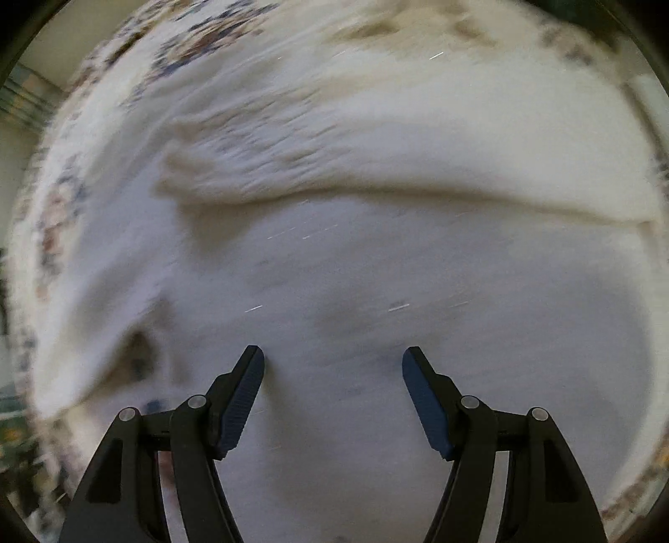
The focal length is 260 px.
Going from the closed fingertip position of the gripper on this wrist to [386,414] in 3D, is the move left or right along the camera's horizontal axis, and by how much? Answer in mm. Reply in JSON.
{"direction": "right", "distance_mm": 25}

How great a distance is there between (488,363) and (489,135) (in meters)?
0.13

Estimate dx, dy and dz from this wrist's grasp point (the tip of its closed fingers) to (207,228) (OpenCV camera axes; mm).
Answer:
(-68, -68, 0)

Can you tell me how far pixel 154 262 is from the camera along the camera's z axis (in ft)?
0.43

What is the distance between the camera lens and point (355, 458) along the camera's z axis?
109 mm

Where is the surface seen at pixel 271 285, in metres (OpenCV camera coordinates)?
(-0.028, -0.001, 0.122)

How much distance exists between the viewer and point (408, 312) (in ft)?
0.37

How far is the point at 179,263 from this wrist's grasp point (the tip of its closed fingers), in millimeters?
99

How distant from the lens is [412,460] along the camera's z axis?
0.11m

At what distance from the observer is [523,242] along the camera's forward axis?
0.356 ft

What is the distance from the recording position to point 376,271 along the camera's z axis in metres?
0.12

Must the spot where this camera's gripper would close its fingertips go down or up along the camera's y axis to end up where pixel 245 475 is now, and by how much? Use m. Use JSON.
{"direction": "down", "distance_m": 0.071}

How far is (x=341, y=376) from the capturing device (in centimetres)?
11.5

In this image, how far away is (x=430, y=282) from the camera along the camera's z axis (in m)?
0.11

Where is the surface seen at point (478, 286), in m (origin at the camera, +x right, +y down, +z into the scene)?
(0.071, 0.000, 0.110)

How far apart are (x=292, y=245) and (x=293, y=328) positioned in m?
0.04

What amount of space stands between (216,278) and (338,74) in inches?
5.82

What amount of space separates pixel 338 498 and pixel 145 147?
0.28 metres

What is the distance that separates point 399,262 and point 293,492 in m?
0.14

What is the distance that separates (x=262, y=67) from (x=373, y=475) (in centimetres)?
26.6

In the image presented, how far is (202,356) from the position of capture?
123mm

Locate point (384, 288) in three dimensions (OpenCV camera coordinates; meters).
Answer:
(0.024, 0.001, 0.116)
